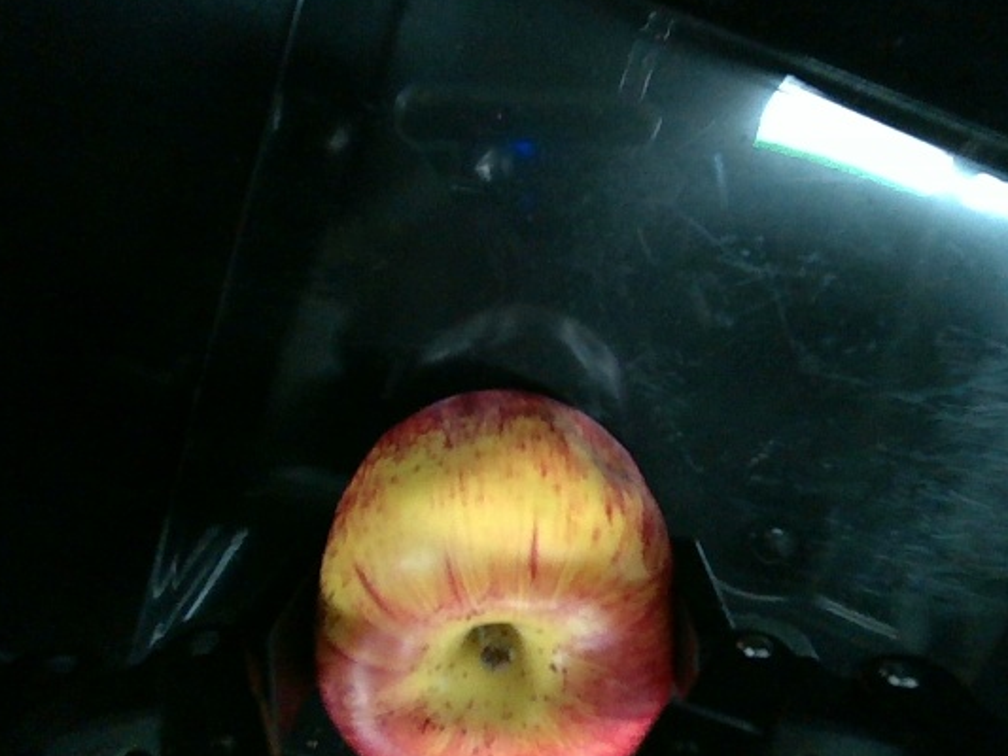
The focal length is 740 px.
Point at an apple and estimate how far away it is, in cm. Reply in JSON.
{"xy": [494, 628], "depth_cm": 12.5}
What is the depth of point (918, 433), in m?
0.179
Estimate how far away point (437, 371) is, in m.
0.175
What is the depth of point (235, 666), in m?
0.107
